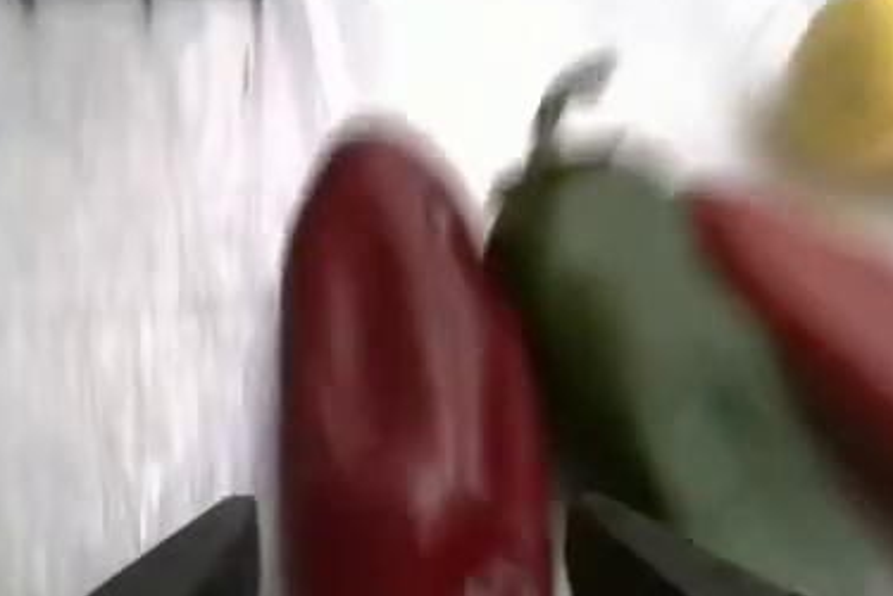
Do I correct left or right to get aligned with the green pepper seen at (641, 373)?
Right!
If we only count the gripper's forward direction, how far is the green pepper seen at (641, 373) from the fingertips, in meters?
0.036 m.
